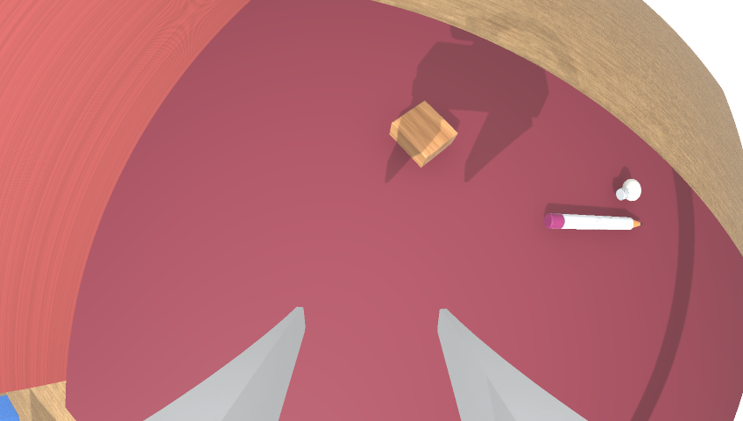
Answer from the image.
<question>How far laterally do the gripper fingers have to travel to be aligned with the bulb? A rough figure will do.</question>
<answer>To be in line with the bulb, the fingertips should slide 26cm right.</answer>
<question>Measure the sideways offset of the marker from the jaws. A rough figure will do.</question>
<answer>Relative to the jaws, the side-to-side position of the marker is 19cm right.</answer>
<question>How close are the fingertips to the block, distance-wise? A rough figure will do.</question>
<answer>Distance from the fingertips to the block: 14cm.</answer>
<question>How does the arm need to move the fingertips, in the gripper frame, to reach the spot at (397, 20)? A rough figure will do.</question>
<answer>The hand-frame displacement from the fingertips to the spot at (397, 20) is 3cm right, 23cm up and 18cm forward.</answer>
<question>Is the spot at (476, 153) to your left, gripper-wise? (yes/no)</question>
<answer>no</answer>
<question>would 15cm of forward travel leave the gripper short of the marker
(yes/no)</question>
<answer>no</answer>
